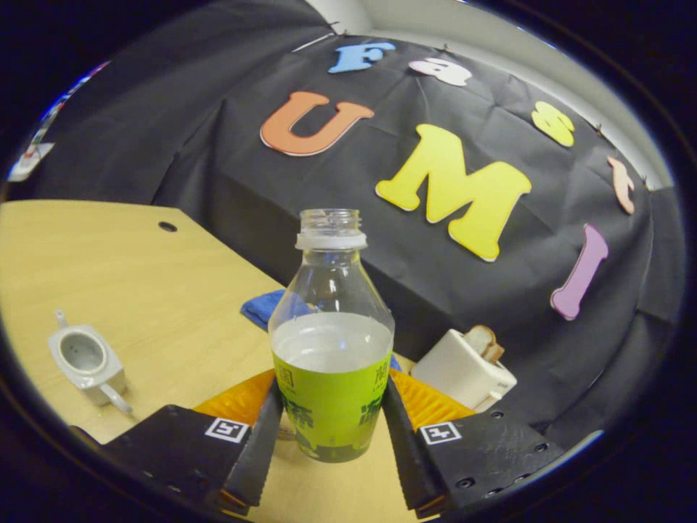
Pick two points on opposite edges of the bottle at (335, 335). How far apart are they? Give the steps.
Actual span ~ 5.5 cm
Endpoints: (271, 335), (393, 335)
Apparent span = 393 - 271 = 122 px
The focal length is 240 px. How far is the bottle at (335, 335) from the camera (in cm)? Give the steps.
Distance from the camera = focal length * actual span / apparent span = 240 * 5.5 / 122 = 10.8 cm
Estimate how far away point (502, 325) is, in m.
0.477
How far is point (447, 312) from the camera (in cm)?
52.1
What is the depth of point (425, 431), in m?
0.066
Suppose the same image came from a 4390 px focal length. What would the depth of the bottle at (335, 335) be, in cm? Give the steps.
Distance from the camera = focal length * actual span / apparent span = 4390 * 5.5 / 122 = 197.9 cm
